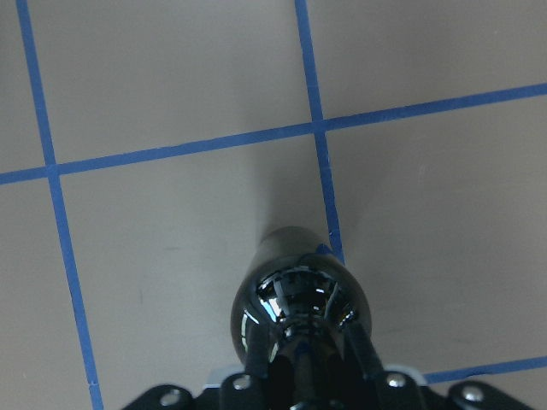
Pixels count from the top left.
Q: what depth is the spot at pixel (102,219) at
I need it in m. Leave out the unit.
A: 0.355
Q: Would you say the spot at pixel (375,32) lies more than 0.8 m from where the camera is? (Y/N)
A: N
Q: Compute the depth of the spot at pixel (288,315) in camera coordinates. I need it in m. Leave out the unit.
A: 0.181
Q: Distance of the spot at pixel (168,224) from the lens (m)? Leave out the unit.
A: 0.354
